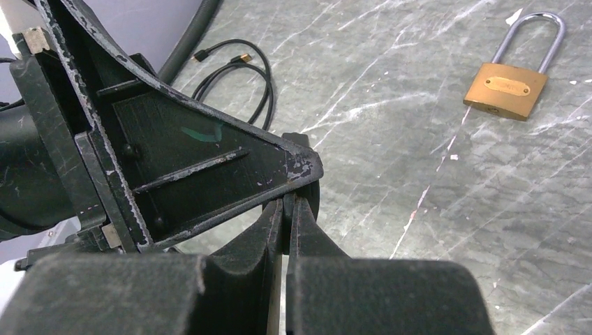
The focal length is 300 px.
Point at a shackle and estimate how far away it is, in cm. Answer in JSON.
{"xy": [545, 15], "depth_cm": 30.2}
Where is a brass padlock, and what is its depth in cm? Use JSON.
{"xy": [506, 87], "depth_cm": 28.4}
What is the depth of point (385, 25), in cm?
38.0
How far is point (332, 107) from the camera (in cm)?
37.5
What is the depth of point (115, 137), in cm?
11.2
